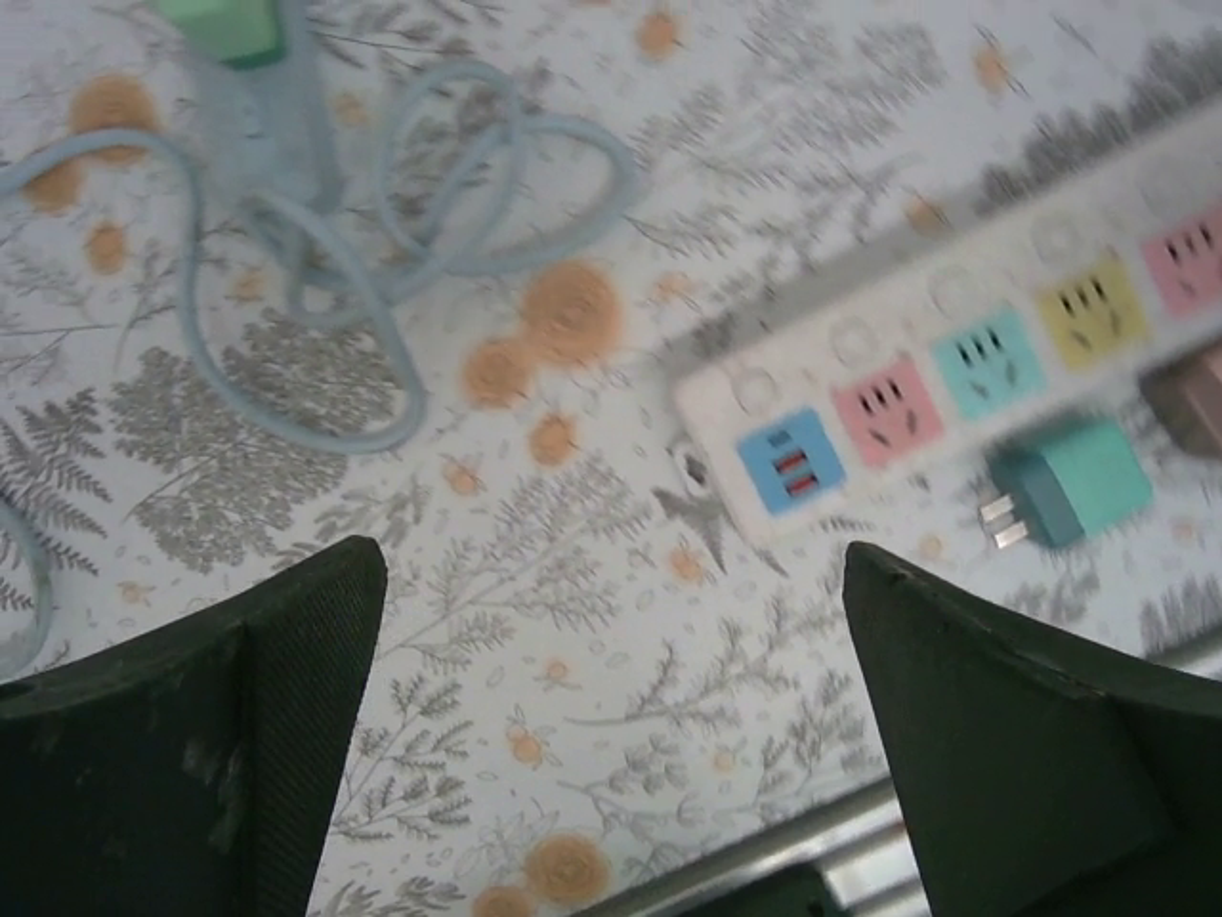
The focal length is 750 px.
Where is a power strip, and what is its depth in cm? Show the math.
Position in the image: (1083, 287)
Edges: (944, 248), (1034, 423)
Apparent span = √((1034 - 944)² + (423 - 248)²) = 197 px
Physical span ≈ 7.7 cm
Depth = focal length × physical span / apparent span = 750 × 7.7 / 197 = 29.3 cm
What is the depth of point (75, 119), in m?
0.332
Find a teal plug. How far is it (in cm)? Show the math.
Position in the image: (1072, 478)
Edges: (1031, 434), (1085, 538)
Apparent span = √((1085 - 1031)² + (538 - 434)²) = 117 px
Physical span ≈ 4.6 cm
Depth = focal length × physical span / apparent span = 750 × 4.6 / 117 = 29.5 cm
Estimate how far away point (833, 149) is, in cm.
31.0
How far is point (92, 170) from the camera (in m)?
0.334
